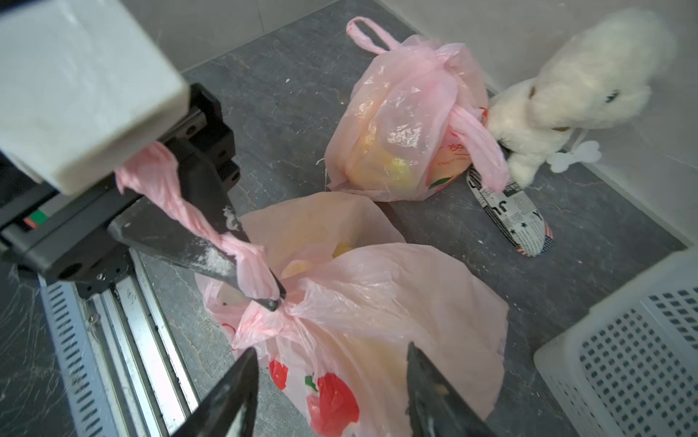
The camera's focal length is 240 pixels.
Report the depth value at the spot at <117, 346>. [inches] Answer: ~12.7 in
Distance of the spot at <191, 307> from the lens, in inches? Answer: ~13.5 in
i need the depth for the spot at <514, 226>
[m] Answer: ~0.360 m
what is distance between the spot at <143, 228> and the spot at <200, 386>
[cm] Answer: ~30.3 cm
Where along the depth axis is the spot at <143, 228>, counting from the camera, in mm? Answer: ~96 mm
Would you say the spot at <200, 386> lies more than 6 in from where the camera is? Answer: Yes
